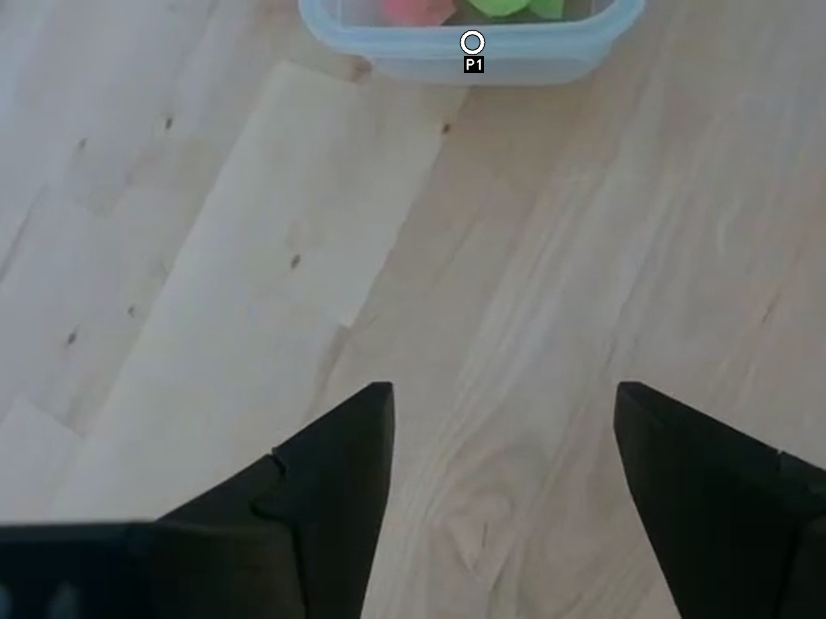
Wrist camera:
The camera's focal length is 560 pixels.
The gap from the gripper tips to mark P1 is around 13cm.
